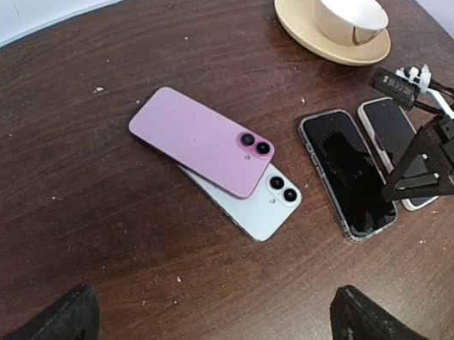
**Question:** To move the white cup off the picture by the shortest route, should it be slid right or left?
**Answer:** Right.

**Question:** Which half of the picture would contain the white cup, left or right, after a flip that keeps the left and right edges where they are?
**Answer:** Right.

